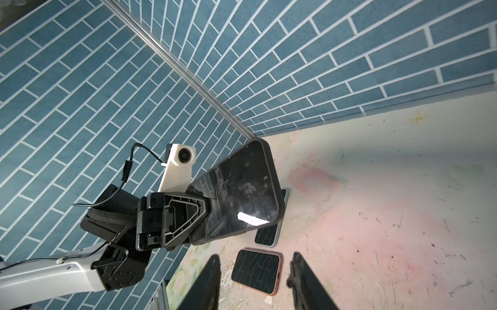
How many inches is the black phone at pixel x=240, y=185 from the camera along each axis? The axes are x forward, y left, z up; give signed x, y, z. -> (6.9, 0.5, -0.9)
